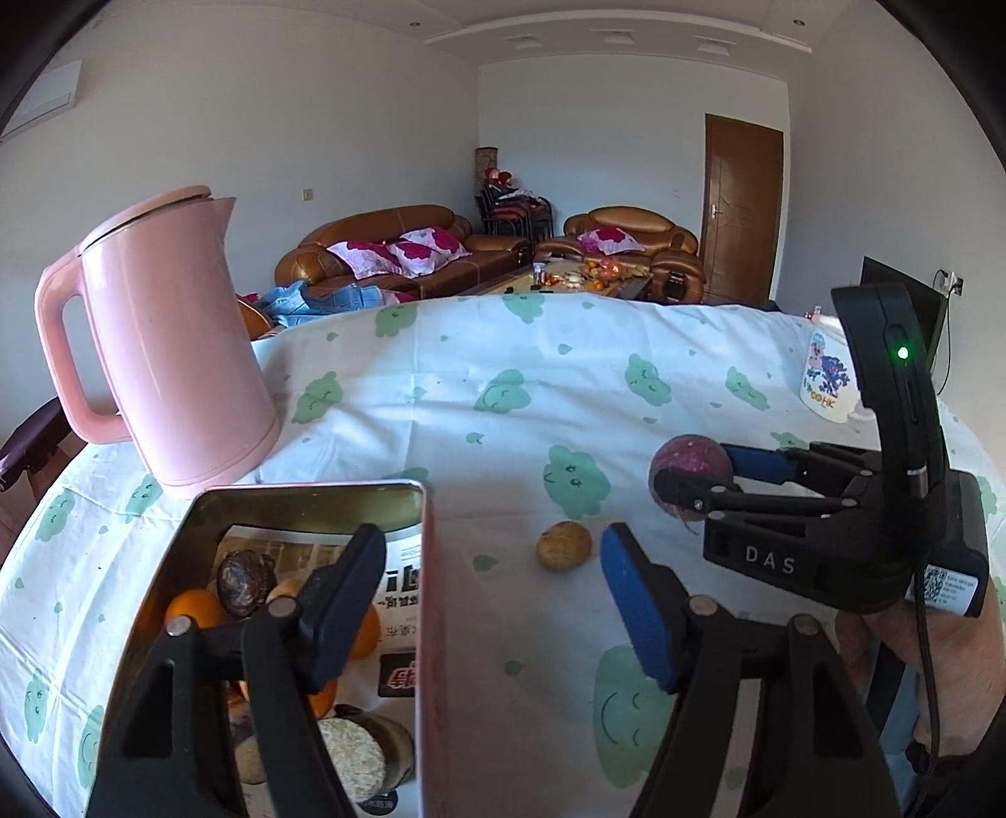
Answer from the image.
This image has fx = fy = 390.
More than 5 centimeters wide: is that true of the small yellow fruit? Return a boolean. False
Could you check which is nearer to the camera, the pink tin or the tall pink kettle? The pink tin
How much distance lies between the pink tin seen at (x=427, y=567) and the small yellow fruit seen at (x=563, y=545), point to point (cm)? 7.1 centimeters
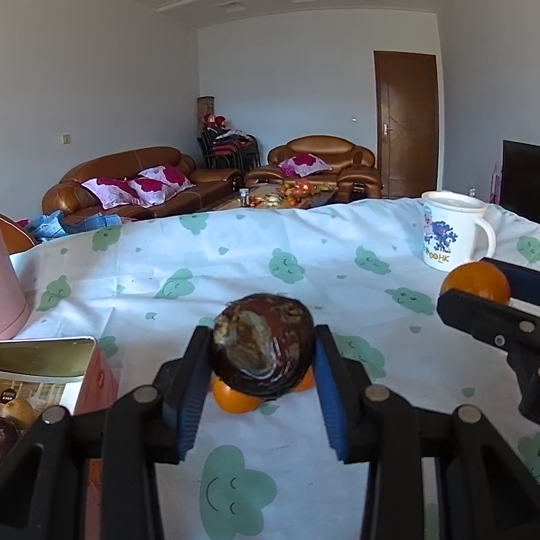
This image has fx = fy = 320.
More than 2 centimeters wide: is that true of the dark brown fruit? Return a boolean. True
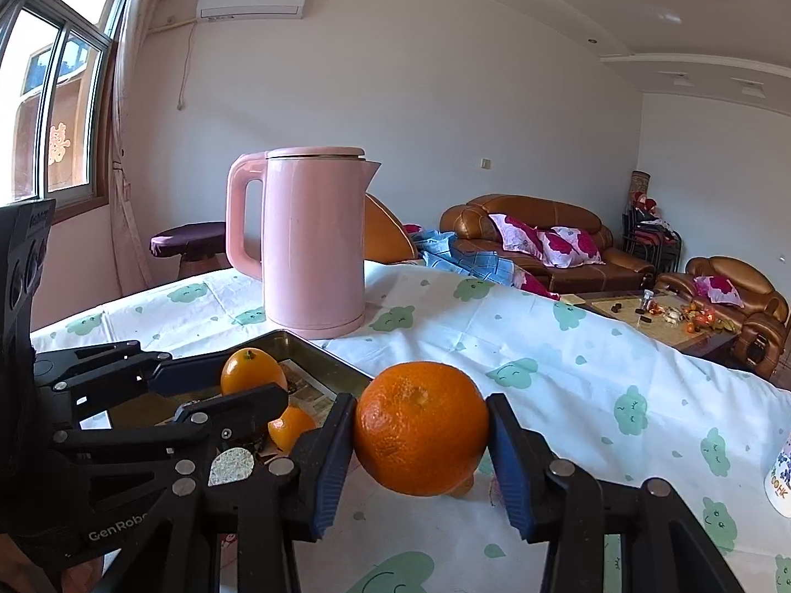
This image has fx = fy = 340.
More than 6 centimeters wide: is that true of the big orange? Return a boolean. False
